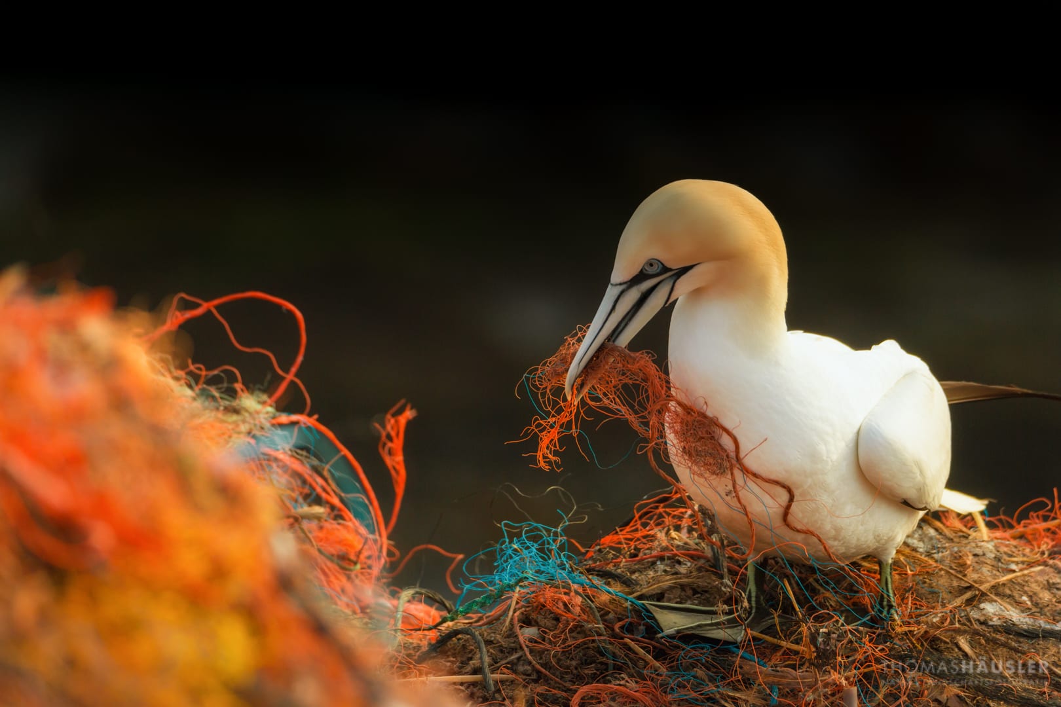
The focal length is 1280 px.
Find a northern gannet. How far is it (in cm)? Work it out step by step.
Position in the image: (776, 383)
Edges: (639, 208), (893, 609)
Apparent size = √((893 − 639)² + (609 − 208)²) = 475 px
Actual size ≈ 58.0 cm
Distance = focal length × actual size ÷ apparent size = 1280 × 58.0 ÷ 475 = 156.3 cm
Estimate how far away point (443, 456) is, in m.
2.31
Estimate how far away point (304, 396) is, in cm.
230.9
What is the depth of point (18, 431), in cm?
85.6
